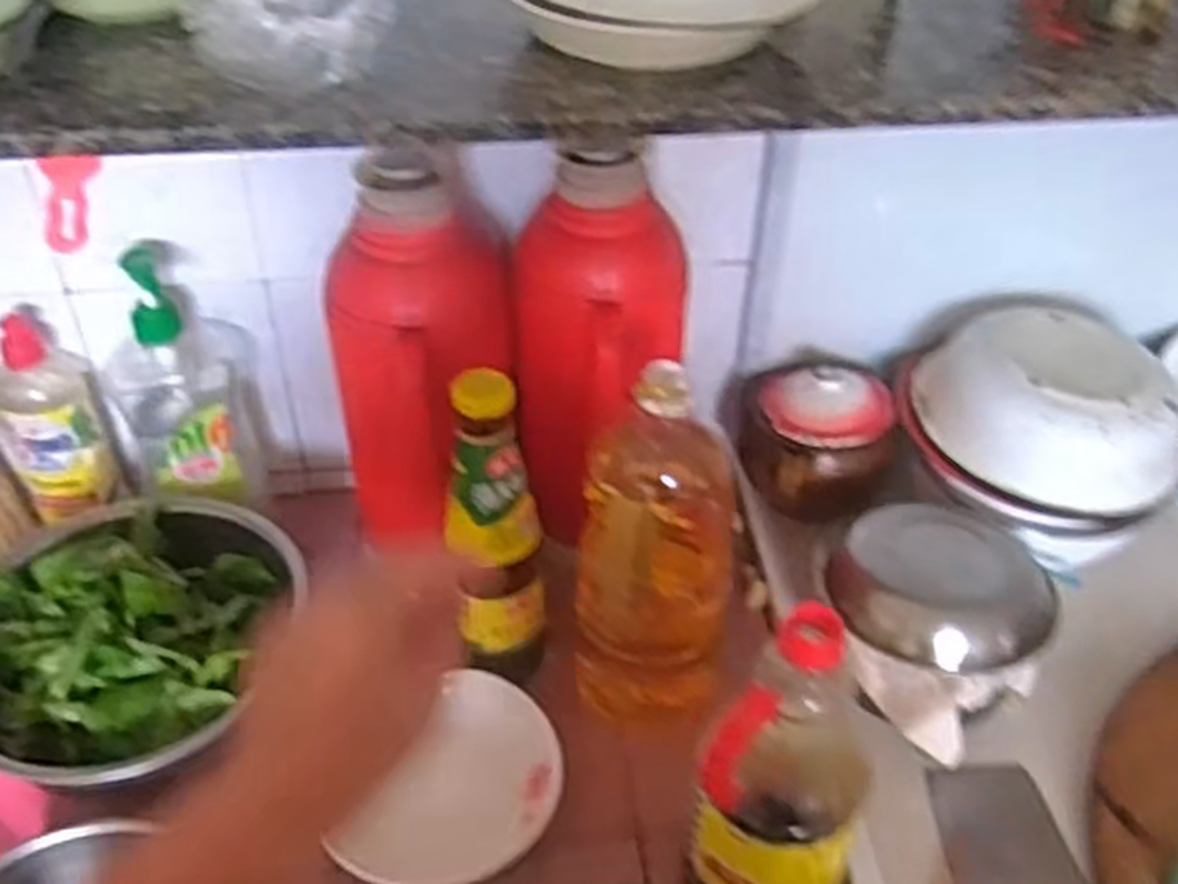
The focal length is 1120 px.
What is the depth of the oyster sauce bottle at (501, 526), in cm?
77.5
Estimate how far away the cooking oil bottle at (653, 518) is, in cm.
76.5
